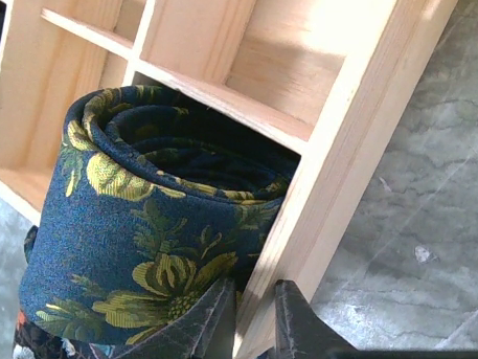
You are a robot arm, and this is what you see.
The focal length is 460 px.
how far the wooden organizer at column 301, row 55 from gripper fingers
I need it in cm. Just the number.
9.7
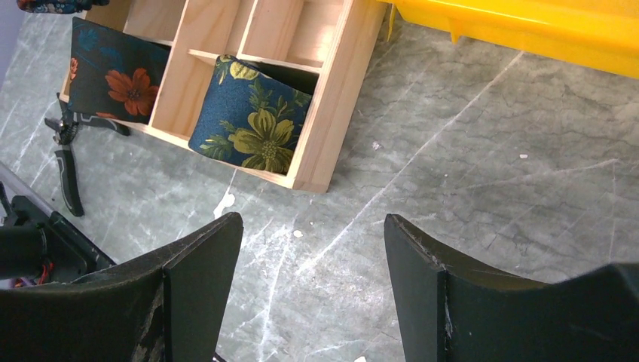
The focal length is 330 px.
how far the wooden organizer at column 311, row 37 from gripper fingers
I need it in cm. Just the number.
19.4
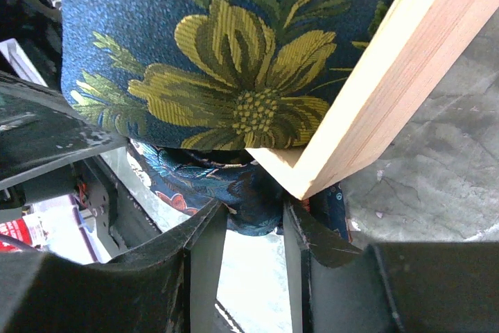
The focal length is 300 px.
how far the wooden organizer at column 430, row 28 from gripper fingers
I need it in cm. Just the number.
10.7
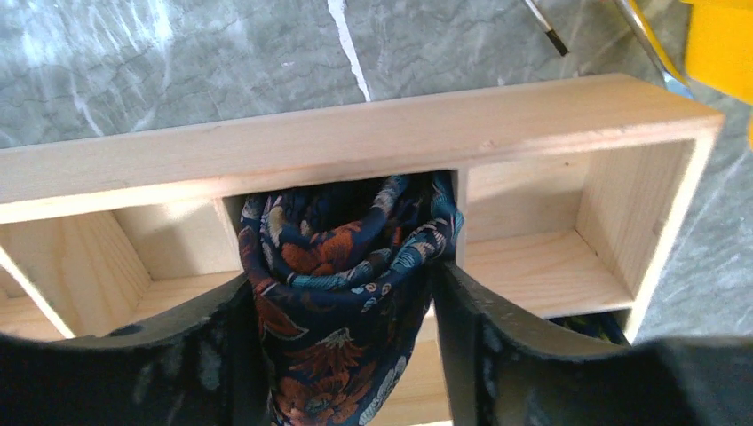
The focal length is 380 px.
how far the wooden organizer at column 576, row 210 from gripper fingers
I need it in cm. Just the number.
11.8
